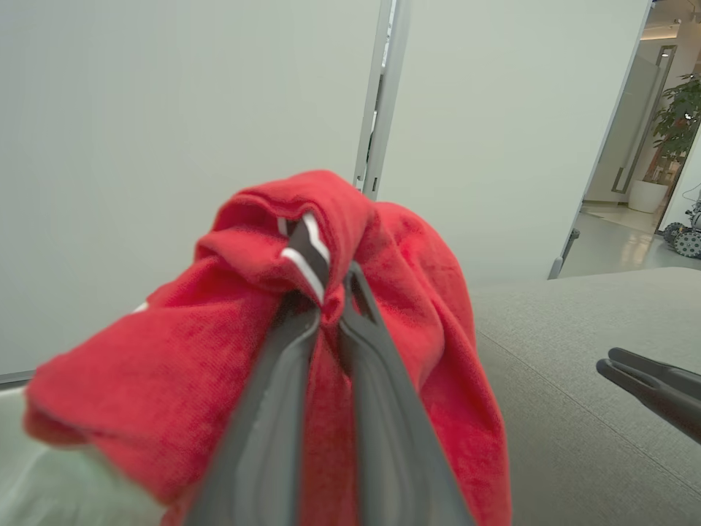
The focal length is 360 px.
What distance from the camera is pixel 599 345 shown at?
56.5 centimetres

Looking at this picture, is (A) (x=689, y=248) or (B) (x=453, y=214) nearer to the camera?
(B) (x=453, y=214)

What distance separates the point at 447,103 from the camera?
924 millimetres

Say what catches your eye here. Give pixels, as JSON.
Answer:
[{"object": "clothing", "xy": [179, 380]}]

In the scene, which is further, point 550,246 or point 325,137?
point 550,246

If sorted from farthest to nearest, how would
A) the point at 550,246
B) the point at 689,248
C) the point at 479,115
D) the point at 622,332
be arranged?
the point at 689,248 → the point at 550,246 → the point at 479,115 → the point at 622,332

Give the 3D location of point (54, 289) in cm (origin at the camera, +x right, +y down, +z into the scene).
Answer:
(-55.6, 5.1, 61.7)

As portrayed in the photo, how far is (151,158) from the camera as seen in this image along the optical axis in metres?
0.62

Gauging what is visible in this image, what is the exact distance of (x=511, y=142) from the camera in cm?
109.6

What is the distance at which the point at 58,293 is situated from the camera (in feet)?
2.04

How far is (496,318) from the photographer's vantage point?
0.63 metres

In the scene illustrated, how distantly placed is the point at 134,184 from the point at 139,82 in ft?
0.58

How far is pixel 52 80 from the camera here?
19.64 inches

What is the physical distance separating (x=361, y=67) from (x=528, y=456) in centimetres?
77.1

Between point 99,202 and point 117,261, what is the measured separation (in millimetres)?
120

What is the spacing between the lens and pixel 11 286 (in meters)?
0.57

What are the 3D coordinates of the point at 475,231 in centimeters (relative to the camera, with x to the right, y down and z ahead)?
(39.6, -10.0, 117.6)

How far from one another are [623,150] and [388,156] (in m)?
4.59
